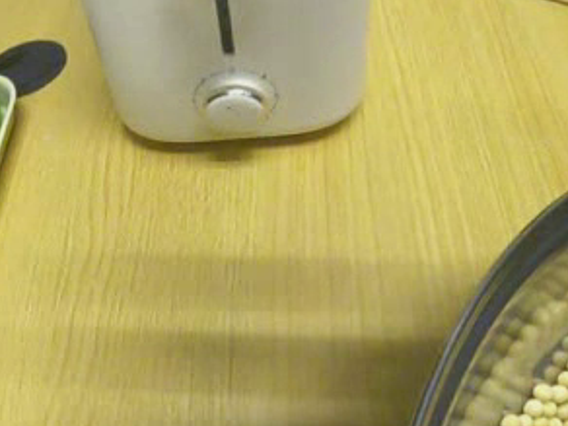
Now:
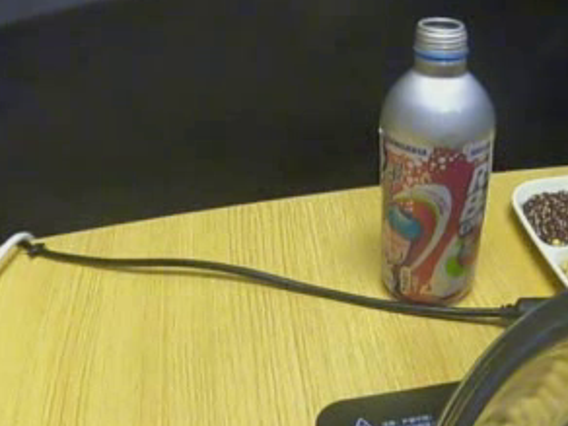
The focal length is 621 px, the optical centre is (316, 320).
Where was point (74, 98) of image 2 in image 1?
out of view
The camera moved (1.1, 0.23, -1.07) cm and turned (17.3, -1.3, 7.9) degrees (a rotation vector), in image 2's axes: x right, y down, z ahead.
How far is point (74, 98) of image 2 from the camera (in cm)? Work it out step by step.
In image 1: out of view, so can't triangulate
Depth by eye ≈ 43.5 cm
